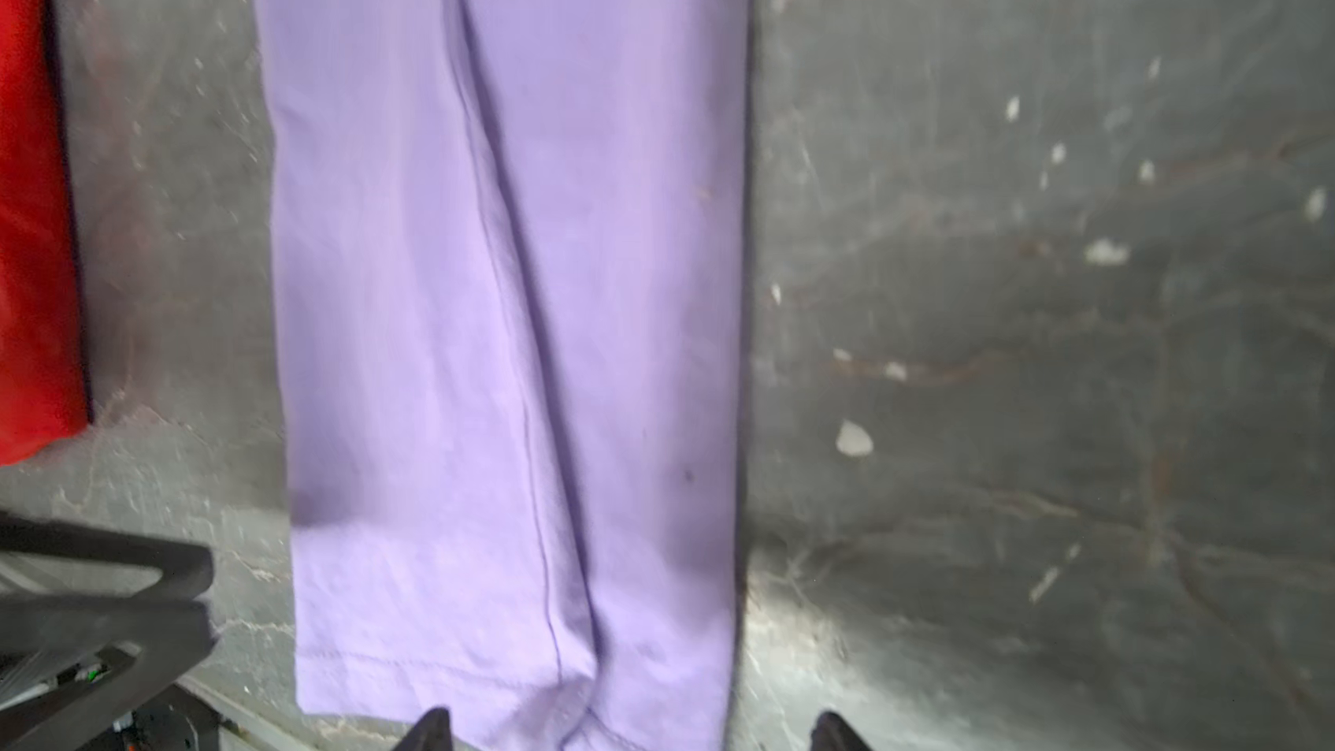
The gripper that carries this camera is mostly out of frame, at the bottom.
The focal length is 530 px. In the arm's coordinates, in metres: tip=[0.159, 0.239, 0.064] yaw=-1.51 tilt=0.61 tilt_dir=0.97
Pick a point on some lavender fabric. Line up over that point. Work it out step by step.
Lavender fabric: at (506, 107)
Spot straight below the gripper: (718, 621)
Offset right in the picture ≈ -0.065 m
Offset up in the picture ≈ 0.130 m
Picture right, in the arm's axes = (cos(yaw), sin(yaw)) = (cos(-1.51), sin(-1.51)) = (0.061, -0.998)
Picture up, in the arm's axes = (-sin(yaw), cos(yaw)) = (0.998, 0.061)
Move = offset right · picture right + offset up · picture up = -0.065 · (0.061, -0.998) + 0.130 · (0.998, 0.061) = (0.126, 0.073) m
Goal = tip + move = (0.159, 0.239) + (0.126, 0.073) = (0.285, 0.312) m
Length of the move = √(0.126² + 0.073²) = 0.146 m
Lined up before the move (within 0.02 m)? 0.146 ≥ 0.02, so no
